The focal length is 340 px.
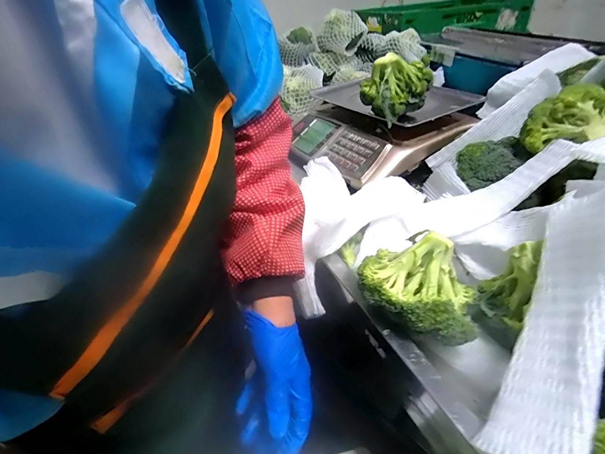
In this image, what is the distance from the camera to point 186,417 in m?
0.495

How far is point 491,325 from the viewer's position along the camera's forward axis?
35.0 cm

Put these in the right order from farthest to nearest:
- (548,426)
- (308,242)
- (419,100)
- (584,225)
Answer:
(419,100)
(308,242)
(584,225)
(548,426)

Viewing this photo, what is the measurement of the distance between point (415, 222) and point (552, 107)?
0.762 feet

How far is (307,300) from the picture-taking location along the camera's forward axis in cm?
43.4

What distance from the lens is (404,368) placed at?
1.074ft

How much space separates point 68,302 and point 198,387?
381 millimetres

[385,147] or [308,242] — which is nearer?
[308,242]

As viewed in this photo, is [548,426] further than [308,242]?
No

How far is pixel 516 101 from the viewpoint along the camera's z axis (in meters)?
0.544

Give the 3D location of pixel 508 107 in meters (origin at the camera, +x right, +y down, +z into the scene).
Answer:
(0.337, -0.196, 0.554)

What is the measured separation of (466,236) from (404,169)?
0.723 ft

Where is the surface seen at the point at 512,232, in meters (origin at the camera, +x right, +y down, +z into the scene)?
(0.258, 0.006, 0.414)

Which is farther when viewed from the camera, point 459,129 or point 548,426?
point 459,129

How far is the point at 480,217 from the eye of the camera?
478mm

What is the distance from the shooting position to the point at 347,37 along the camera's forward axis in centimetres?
101.6

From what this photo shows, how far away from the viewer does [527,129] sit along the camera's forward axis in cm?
48.1

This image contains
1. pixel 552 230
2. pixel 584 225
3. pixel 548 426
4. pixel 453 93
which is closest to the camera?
pixel 548 426

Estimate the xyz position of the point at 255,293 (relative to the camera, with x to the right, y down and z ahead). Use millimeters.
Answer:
(-49, 69, 352)

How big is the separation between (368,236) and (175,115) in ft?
1.077

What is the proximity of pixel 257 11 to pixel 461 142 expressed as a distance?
0.430 m

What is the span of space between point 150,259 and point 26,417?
0.107 meters

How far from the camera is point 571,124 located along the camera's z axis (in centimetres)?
44.1
